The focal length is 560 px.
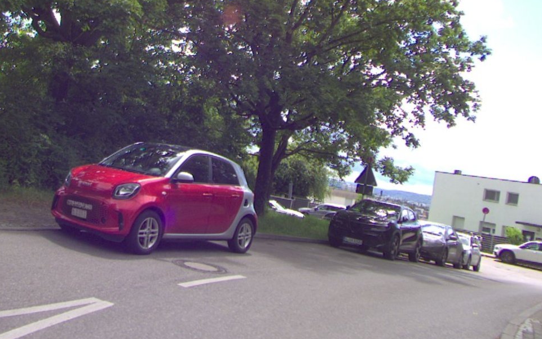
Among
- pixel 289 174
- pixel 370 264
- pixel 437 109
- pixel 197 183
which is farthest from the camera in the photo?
pixel 289 174

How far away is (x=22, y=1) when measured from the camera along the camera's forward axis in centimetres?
913

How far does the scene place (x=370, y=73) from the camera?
21.3 m

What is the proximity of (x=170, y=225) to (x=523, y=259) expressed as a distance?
33446 mm

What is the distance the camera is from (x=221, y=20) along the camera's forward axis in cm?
1913

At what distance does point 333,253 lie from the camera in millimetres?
13405

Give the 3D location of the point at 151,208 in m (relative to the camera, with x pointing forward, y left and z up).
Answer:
(7.63, 1.66, -0.52)

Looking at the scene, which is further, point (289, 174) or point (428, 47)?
point (289, 174)

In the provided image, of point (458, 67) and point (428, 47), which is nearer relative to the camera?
point (458, 67)

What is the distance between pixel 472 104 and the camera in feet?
71.2

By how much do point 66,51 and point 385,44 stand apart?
1338 centimetres

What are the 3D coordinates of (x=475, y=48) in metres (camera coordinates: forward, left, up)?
(22.13, -7.47, 4.40)

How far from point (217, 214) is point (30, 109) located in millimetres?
6503

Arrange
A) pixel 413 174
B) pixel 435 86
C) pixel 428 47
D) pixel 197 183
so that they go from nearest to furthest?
pixel 197 183
pixel 435 86
pixel 428 47
pixel 413 174

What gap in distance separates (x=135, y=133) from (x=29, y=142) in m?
6.44

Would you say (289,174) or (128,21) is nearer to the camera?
(128,21)

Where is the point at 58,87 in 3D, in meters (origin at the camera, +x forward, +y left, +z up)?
(14.04, 5.63, 2.09)

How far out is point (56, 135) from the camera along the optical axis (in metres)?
12.4

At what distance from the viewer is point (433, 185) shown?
5477 cm

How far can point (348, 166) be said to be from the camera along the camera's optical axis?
33672 mm

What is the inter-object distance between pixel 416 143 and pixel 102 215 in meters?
17.3

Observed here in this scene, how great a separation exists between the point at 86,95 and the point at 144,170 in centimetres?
695

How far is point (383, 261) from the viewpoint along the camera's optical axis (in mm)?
14740
